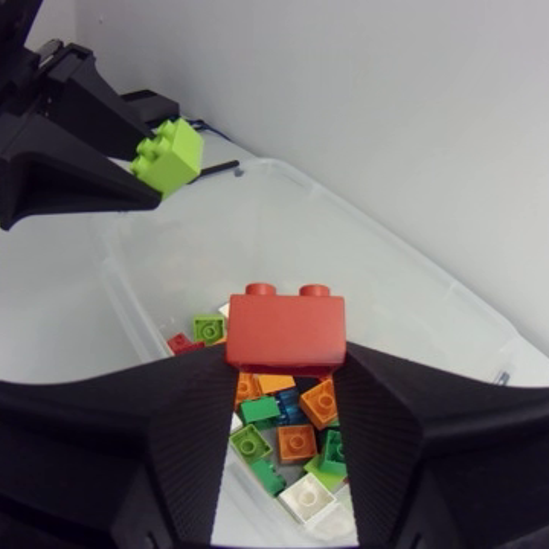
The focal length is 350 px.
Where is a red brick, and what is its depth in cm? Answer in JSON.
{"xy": [285, 324], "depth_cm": 9.0}
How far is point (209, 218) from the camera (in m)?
0.316
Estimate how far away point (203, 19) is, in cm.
69.6
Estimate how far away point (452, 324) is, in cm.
22.3
